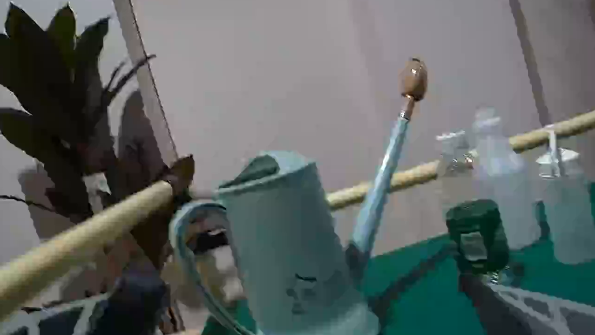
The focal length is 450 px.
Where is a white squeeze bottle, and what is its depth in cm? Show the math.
Location: (501, 173)
Opposite edges: (480, 109), (524, 247)
Apparent size = √((524 − 480)² + (247 − 109)²) = 145 px
Real size ≈ 19.3 cm
Depth = focal length × real size ÷ apparent size = 450 × 19.3 ÷ 145 = 59.9 cm
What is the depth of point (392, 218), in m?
1.727
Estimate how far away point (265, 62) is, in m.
1.666
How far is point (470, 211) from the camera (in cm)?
48.3
